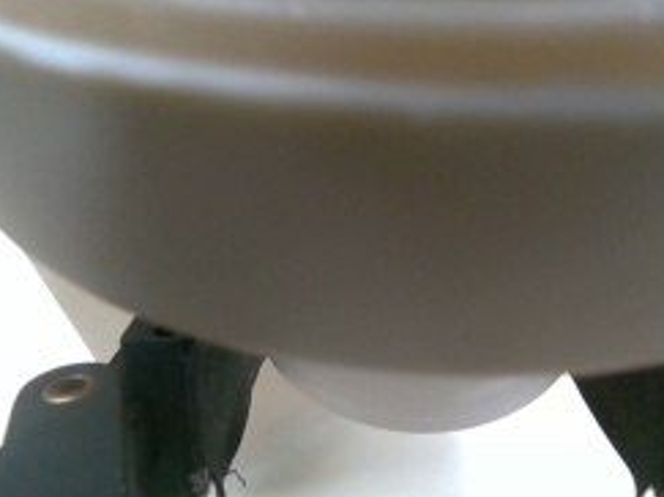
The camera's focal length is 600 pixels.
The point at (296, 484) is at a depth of one hundred ninety-one millimetres.
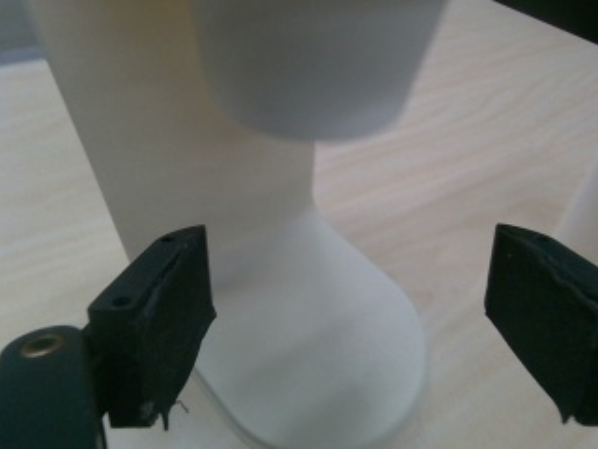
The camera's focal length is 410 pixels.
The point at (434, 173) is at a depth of two hundred eighty-six millimetres.
